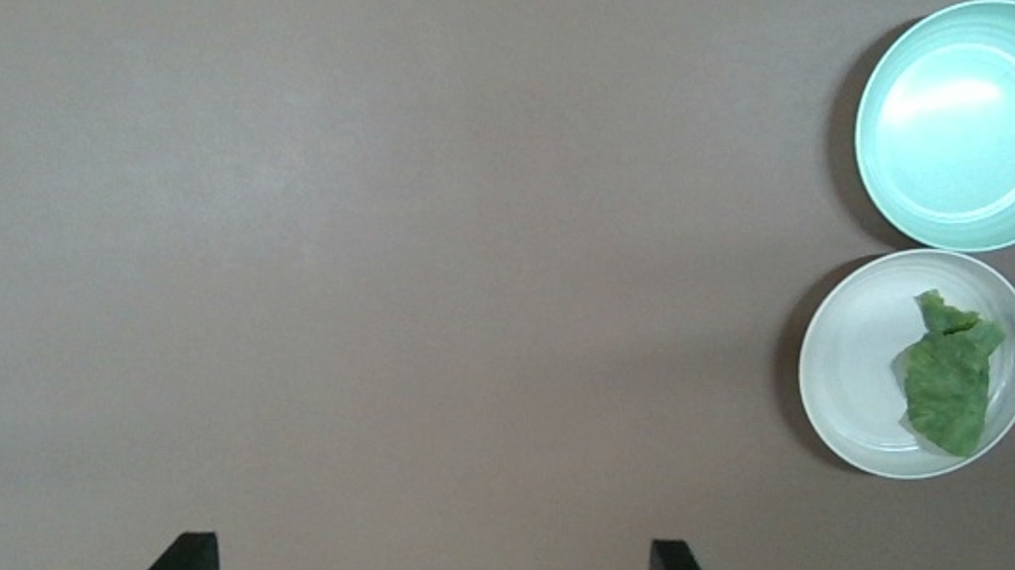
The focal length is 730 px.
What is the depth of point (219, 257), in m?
0.63
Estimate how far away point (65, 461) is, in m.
0.66
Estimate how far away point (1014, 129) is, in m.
0.60
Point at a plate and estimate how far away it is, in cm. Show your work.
Location: (866, 319)
Edge pixels: (918, 250), (918, 476)
Apparent size = 476 - 250 = 226 px
Real size: about 19.6 cm
Distance = focal length * real size / apparent size = 730 * 19.6 / 226 = 63.3 cm
